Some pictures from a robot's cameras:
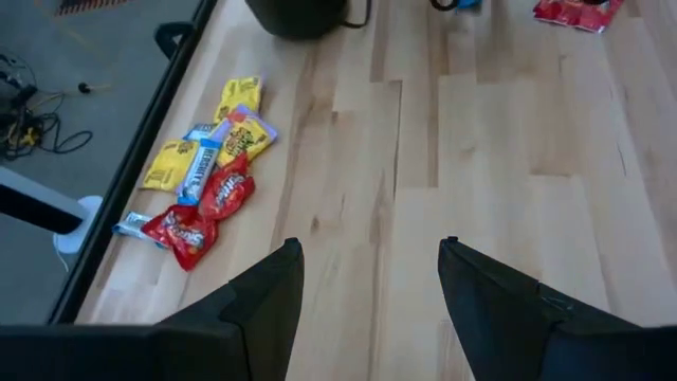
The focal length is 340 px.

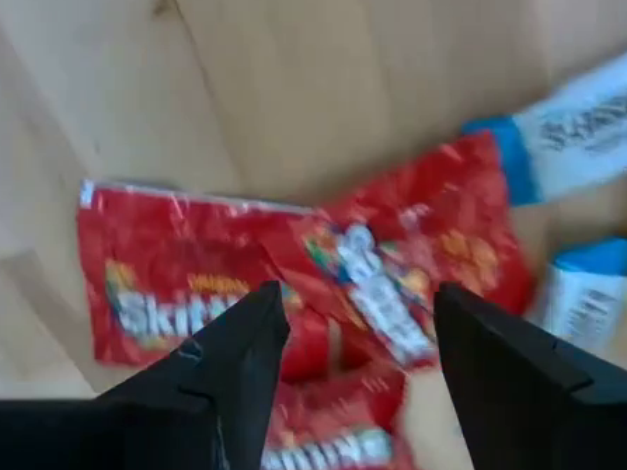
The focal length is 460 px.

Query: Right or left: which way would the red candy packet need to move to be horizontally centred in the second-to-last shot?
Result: right
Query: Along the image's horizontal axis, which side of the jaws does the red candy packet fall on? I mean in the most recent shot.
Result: right
